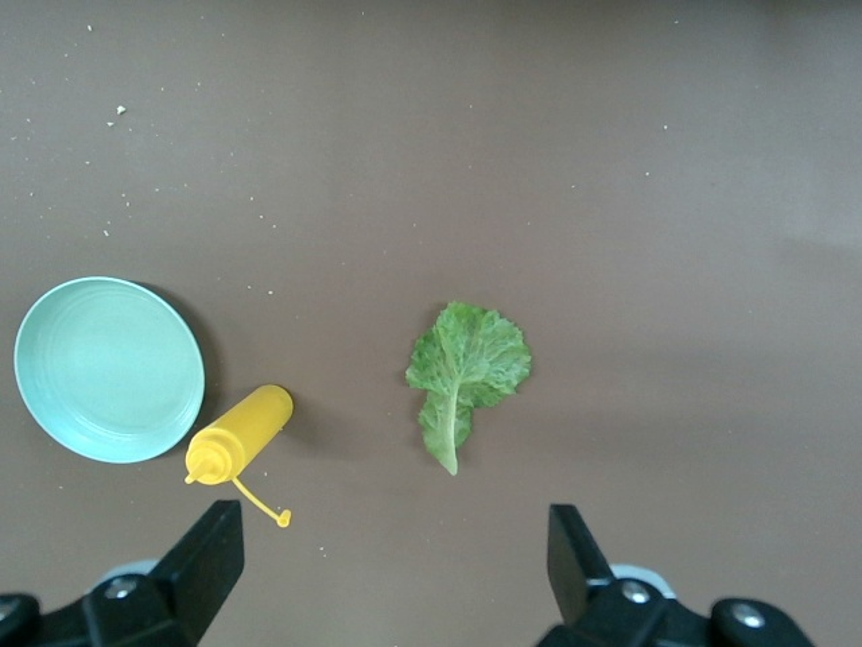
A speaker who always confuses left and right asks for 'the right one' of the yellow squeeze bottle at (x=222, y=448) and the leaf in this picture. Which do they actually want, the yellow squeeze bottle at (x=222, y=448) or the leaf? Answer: the yellow squeeze bottle
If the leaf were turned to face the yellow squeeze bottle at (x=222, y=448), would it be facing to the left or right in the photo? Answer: left
